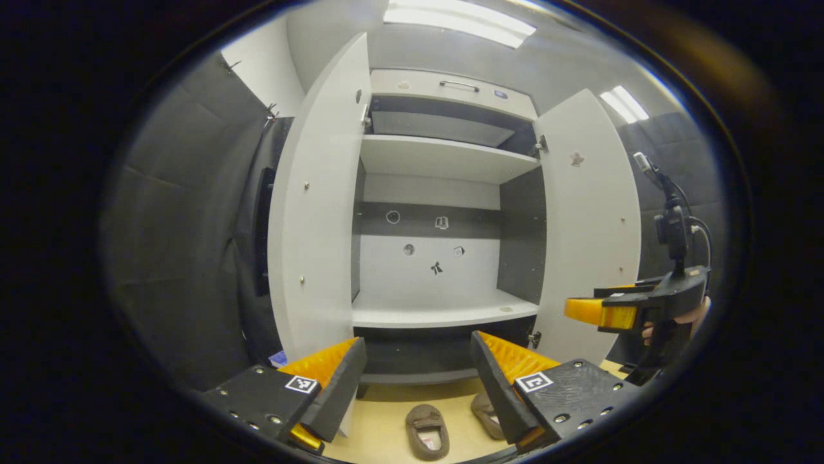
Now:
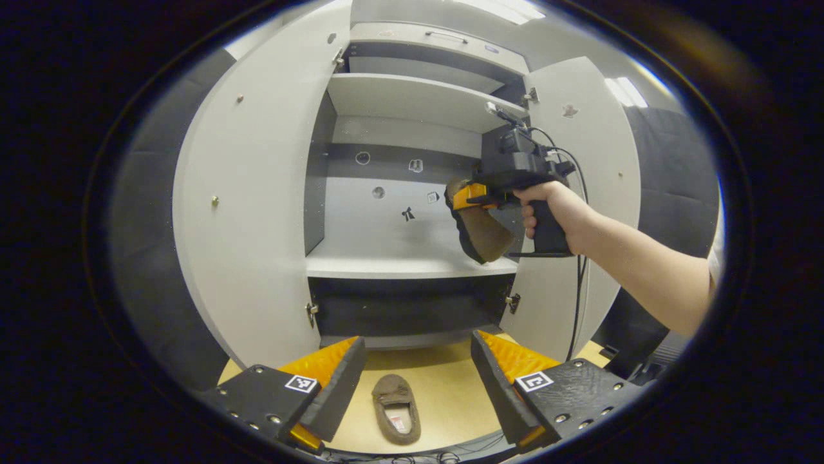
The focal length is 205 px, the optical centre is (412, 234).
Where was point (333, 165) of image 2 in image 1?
[366, 225]
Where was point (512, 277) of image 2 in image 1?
[534, 318]
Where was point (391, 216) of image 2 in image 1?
[421, 271]
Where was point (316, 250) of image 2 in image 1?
[356, 304]
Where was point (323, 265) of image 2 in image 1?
[365, 316]
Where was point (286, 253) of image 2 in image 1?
[337, 305]
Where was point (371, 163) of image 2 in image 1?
[400, 221]
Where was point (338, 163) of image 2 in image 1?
[371, 222]
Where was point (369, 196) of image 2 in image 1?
[400, 253]
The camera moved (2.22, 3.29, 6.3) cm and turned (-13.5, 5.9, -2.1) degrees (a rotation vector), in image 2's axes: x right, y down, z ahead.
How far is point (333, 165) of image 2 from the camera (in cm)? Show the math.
Same point in image 1: (366, 225)
Lens distortion: too large to triangulate
Depth ≈ 54.9 cm
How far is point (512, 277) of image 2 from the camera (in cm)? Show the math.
Same point in image 1: (534, 318)
Lens distortion: too large to triangulate
Depth ≈ 45.8 cm
